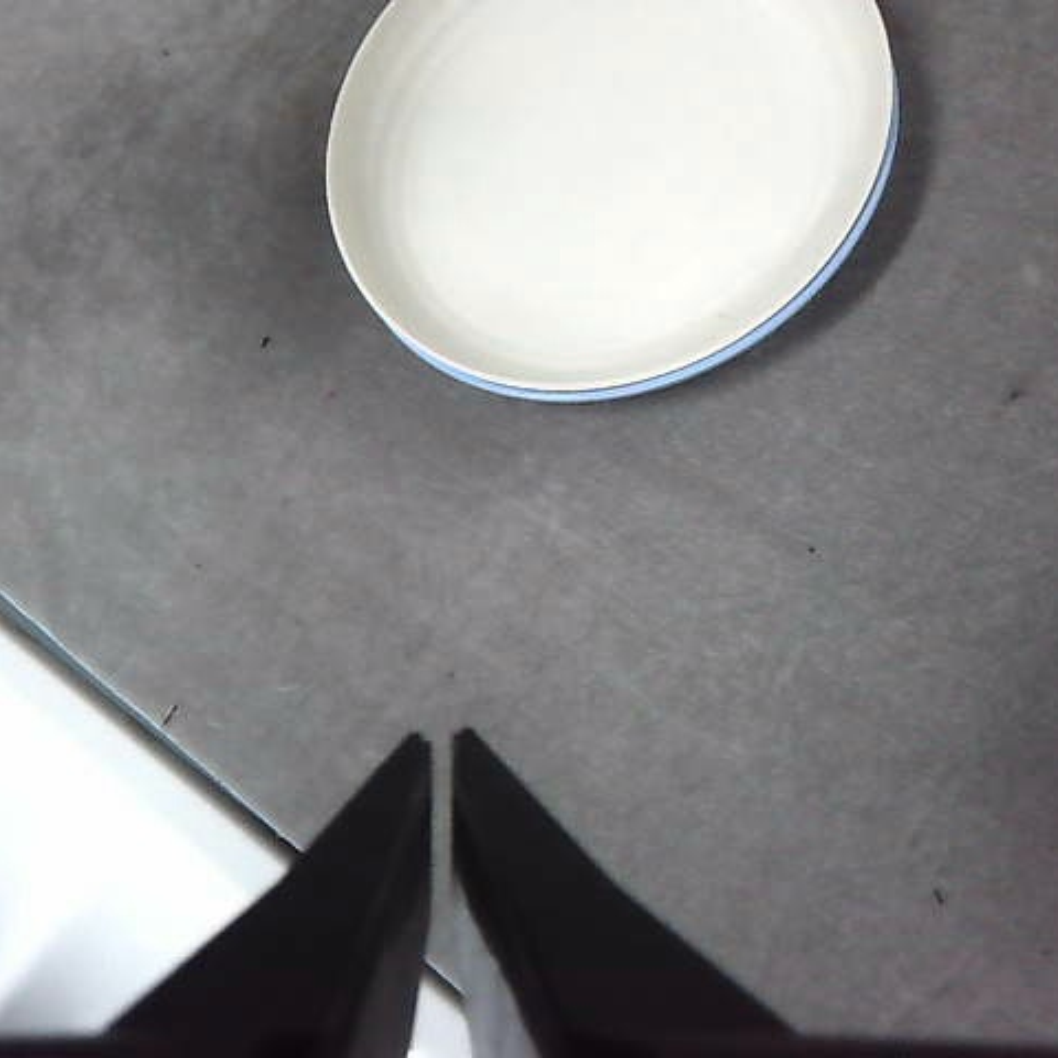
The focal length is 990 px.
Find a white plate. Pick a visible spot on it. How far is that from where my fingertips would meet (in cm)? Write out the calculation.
Where the fingertips would meet: at (444, 764), depth ≈ 12.3 cm
White plate: at (607, 190), depth ≈ 37.8 cm
Ahead = object depth - fingertip depth = 37.8 - 12.3 = 25.5 cm
Right of the fingertips ≈ 6.4 cm
Down from the fingertips ≈ -15.7 cm
Straight-line distance = √(ahead² + right² + down²) = √(25.5² + 6.4² + (-15.7)²) = 30.6 cm
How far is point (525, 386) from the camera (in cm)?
34.6
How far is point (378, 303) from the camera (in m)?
0.372
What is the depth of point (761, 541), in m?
0.326
